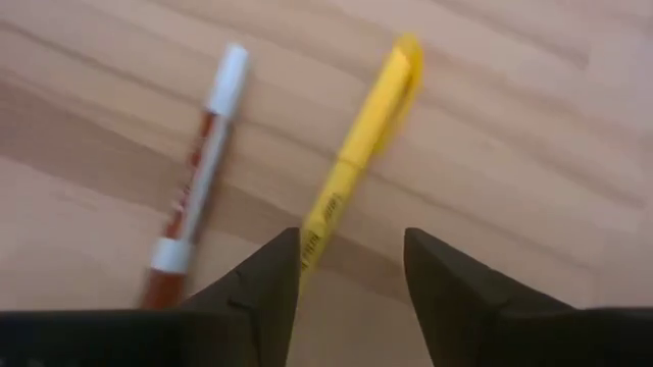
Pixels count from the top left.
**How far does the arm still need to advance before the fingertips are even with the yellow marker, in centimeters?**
~3.9cm

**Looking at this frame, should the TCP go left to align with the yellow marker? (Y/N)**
N

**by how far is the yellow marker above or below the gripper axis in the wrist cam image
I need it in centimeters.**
up 4.2cm

